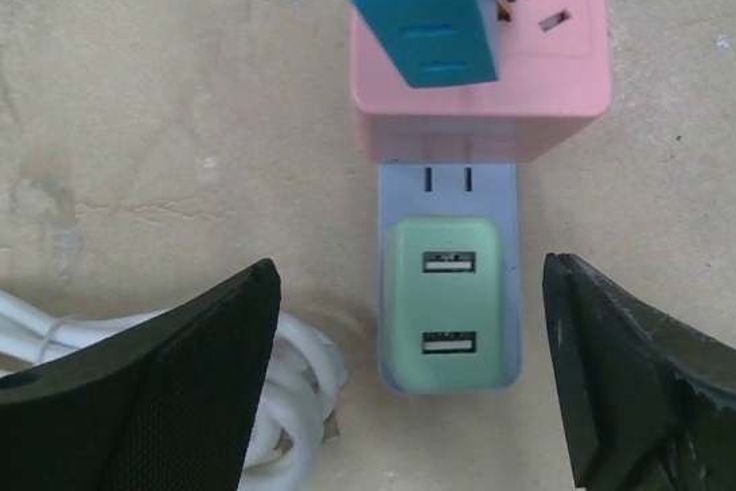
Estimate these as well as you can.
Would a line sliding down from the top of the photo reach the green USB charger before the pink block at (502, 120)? No.
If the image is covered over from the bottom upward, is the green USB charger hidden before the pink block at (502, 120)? Yes.
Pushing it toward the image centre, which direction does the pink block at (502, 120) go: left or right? Left.
